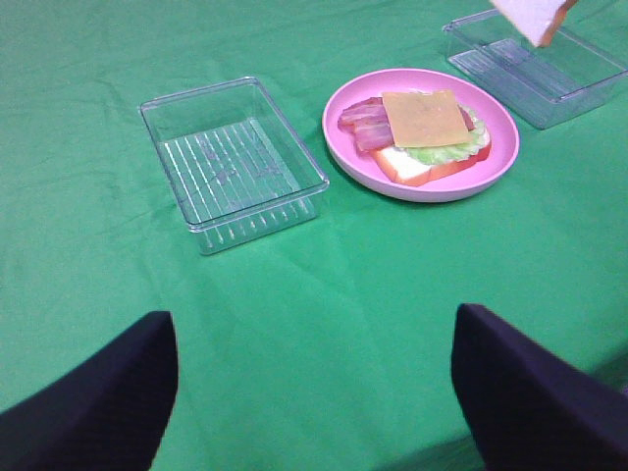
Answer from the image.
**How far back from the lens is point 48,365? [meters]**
0.372 meters

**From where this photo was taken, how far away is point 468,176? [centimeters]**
51.2 centimeters

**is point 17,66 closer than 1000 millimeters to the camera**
yes

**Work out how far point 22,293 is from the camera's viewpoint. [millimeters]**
413 millimeters

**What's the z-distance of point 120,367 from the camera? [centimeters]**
8.9 centimeters

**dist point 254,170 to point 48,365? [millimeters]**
259 millimeters

